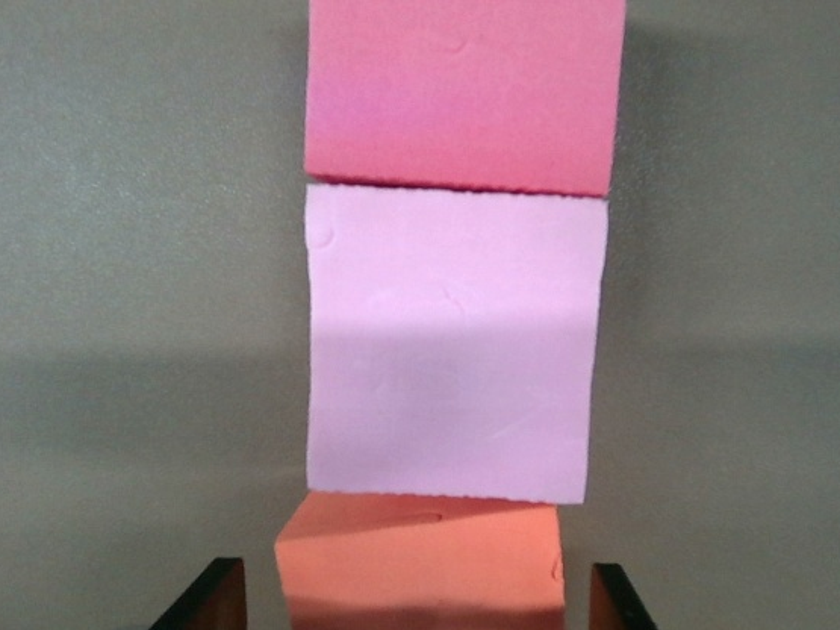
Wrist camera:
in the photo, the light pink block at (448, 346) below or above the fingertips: Above
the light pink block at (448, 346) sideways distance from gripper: Right 9mm
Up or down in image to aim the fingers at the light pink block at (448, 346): Up
